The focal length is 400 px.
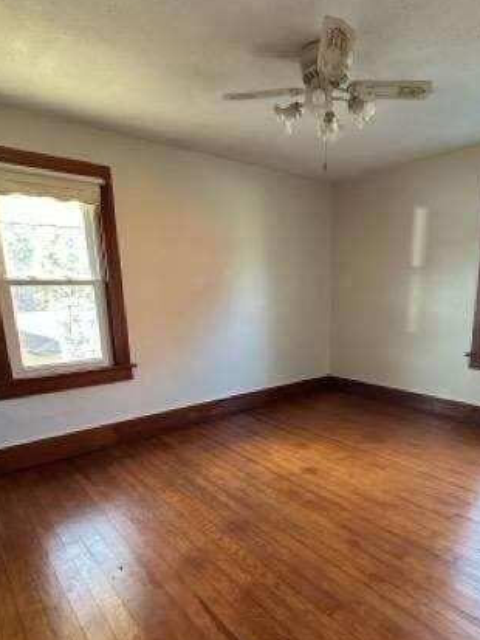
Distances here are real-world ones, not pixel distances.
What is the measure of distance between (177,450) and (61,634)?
1.83 m

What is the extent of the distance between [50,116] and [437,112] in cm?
278

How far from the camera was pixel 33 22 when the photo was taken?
7.32 ft

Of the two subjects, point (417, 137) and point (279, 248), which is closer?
point (417, 137)

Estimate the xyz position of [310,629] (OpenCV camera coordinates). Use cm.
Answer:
(28, 123, 137)

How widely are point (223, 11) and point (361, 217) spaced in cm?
302

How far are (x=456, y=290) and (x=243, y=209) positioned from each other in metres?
2.27

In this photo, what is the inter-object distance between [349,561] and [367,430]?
1.92 metres

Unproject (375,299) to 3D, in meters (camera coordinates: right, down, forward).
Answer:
(1.58, -0.20, 4.51)

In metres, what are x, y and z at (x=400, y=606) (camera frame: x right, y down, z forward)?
(0.67, 1.21, 1.43)

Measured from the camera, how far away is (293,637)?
4.40ft

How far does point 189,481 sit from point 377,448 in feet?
5.08

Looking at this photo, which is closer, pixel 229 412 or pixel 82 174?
pixel 82 174

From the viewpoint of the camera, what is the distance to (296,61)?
7.92 ft

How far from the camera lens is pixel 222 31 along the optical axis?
2.20m

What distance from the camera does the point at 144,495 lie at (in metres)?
2.58

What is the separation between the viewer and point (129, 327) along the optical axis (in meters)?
3.63

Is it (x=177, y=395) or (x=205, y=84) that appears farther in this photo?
(x=177, y=395)

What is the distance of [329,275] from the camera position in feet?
16.6

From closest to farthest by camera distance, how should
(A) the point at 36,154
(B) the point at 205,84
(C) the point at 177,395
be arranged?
(B) the point at 205,84
(A) the point at 36,154
(C) the point at 177,395

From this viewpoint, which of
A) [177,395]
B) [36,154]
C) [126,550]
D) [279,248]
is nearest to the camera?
[126,550]

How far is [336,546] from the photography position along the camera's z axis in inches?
73.4

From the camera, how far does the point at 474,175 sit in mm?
3624
